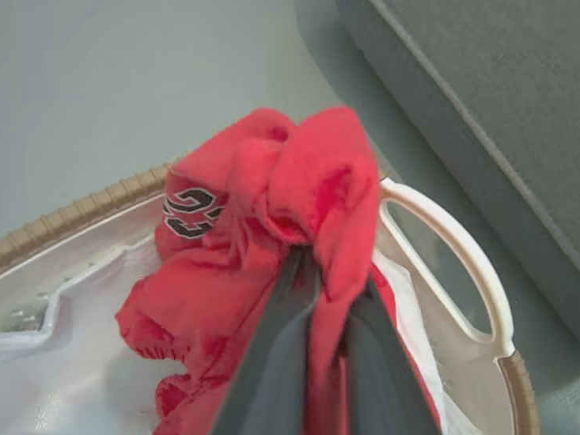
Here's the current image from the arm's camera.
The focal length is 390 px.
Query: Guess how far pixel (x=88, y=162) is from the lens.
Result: Its depth is about 32 cm.
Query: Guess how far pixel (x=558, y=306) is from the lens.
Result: Its depth is about 34 cm.
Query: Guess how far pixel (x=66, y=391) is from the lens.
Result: Its depth is about 21 cm.
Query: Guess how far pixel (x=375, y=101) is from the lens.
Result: Its depth is about 42 cm.
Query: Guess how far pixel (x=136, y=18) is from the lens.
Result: Its depth is about 37 cm.
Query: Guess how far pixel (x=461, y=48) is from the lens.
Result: Its depth is about 28 cm.
